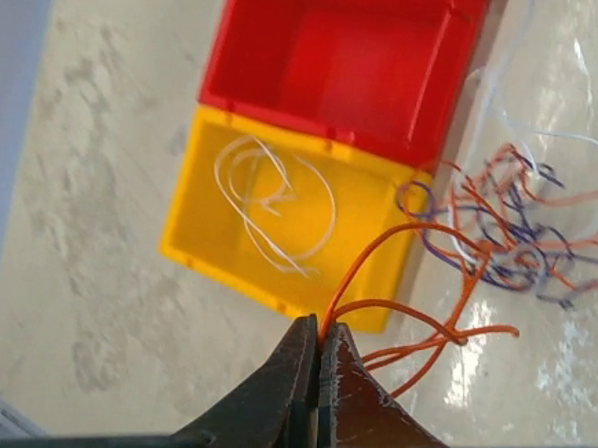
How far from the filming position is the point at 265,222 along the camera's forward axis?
1.542ft

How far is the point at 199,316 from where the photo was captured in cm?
51.0

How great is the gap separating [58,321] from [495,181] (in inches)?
19.47

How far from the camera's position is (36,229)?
2.124 feet

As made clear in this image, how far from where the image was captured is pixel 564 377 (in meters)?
0.338

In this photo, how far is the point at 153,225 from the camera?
1.797 feet

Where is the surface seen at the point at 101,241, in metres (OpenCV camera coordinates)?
(-0.207, 0.019, 0.588)

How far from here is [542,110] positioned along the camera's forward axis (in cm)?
35.8

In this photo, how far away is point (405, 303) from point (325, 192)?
112 mm

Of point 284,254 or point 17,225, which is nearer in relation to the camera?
point 284,254

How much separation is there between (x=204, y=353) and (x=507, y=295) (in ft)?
0.921

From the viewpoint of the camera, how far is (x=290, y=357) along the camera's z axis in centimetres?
11.1

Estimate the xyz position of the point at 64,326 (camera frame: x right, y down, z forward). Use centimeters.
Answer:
(-25.7, 11.3, 61.2)

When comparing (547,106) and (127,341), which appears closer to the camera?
(547,106)

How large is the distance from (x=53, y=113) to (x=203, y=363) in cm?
34.7

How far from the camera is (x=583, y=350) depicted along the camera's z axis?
333mm

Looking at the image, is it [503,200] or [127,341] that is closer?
[503,200]
